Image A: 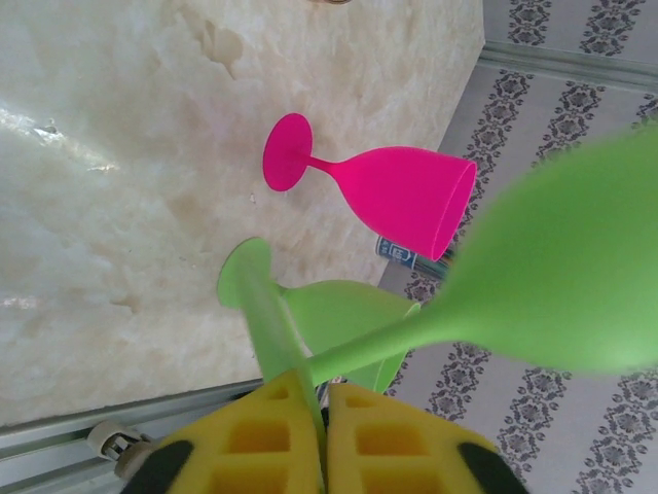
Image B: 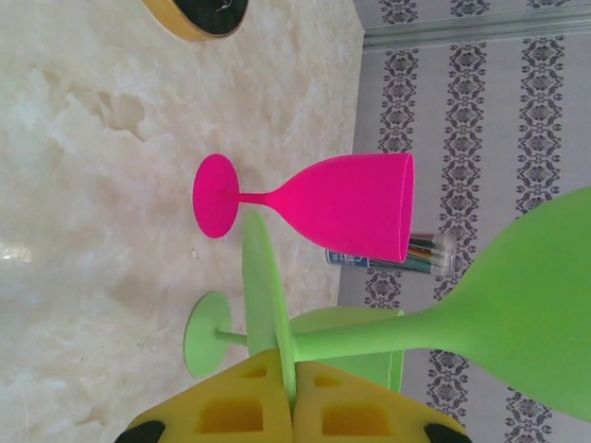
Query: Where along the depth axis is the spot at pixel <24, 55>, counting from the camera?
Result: The depth is 20 cm.
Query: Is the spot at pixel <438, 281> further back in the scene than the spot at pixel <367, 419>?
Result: Yes.
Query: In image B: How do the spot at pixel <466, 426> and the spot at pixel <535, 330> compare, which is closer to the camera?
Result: It's the spot at pixel <535, 330>.
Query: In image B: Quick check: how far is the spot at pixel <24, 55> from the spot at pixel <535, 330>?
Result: ~24 cm
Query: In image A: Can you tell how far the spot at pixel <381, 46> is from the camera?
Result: Roughly 46 cm.
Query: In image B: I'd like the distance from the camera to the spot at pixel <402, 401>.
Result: Looks like 7 cm.
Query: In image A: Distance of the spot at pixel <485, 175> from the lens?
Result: Around 84 cm.
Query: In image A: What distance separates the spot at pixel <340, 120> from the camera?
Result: Maybe 45 cm.
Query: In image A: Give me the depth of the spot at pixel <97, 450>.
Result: It's roughly 30 cm from the lens.
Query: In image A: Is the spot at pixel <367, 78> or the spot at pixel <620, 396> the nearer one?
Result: Looks like the spot at pixel <367, 78>.
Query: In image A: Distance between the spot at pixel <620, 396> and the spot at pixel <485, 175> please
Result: Approximately 46 cm.
